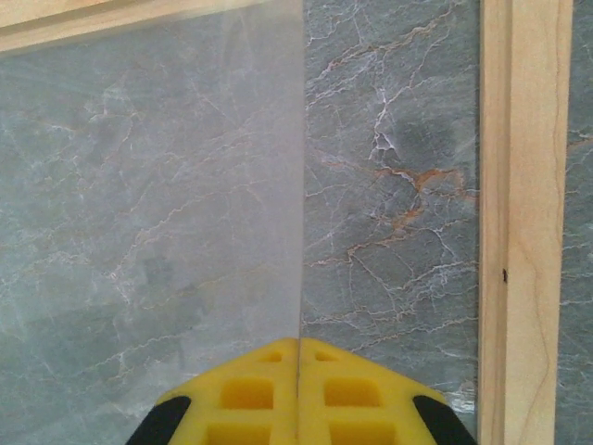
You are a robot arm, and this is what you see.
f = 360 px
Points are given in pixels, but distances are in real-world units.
The segment joining the point at (233, 376) and the point at (349, 138) has a length of 9.5 centimeters.
The depth at the point at (438, 50) is 12.3 centimeters.
Out of the point at (233, 376) and the point at (235, 164), the one further from the camera is the point at (235, 164).
The distance from the camera to the point at (150, 296) comes out to 17.5 centimeters.
The camera is separated from the point at (349, 138) by 13.7 centimeters.
Between the point at (12, 293) and the point at (71, 97), the object deeper in the scene is the point at (12, 293).
The segment joining the point at (150, 296) and the point at (71, 97) has a length of 10.1 centimeters.
